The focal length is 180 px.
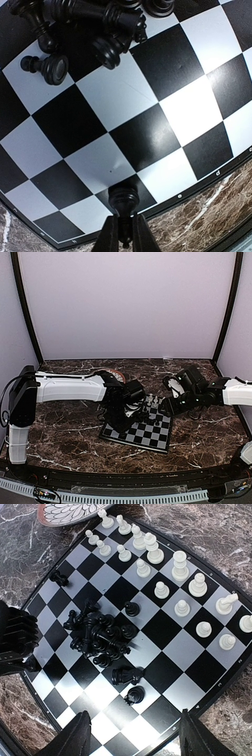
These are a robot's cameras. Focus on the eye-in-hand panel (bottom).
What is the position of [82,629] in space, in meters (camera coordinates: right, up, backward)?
(-0.052, 0.001, -0.211)

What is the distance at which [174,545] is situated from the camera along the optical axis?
7.71 inches

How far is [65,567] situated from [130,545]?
0.320 ft

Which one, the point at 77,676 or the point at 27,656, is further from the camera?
the point at 77,676

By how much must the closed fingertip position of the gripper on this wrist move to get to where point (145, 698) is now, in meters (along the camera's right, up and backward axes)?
(0.015, -0.018, -0.084)

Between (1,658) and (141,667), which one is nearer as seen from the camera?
(1,658)

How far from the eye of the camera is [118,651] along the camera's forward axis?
0.182 meters

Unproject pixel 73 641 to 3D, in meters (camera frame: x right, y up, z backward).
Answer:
(-0.059, -0.012, -0.194)

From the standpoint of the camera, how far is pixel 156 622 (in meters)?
0.186

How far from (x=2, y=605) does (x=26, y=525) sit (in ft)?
1.159

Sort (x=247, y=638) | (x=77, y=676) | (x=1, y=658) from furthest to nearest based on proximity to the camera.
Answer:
1. (x=77, y=676)
2. (x=247, y=638)
3. (x=1, y=658)

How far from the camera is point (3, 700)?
0.264 metres

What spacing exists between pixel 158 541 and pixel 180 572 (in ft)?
0.192

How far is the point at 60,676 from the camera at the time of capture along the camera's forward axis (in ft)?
0.695

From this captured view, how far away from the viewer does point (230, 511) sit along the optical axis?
19.5 cm

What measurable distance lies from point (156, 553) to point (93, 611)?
95mm

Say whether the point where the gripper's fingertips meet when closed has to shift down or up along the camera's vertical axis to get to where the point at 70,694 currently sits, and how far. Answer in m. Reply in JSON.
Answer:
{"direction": "down", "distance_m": 0.027}

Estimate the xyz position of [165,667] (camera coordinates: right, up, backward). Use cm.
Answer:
(3.9, -3.7, -17.7)

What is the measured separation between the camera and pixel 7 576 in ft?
1.028

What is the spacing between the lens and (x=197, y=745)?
0.066 m

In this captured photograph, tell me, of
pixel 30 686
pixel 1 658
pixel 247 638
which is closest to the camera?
pixel 1 658

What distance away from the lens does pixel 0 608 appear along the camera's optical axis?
10.4 cm

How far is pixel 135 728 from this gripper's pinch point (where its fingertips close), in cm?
9.8

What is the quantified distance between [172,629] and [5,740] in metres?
0.365

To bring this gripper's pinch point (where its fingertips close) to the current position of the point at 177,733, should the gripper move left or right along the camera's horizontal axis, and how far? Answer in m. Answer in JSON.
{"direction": "right", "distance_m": 0.048}

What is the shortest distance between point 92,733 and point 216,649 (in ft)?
0.553

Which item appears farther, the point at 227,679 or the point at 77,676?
the point at 77,676
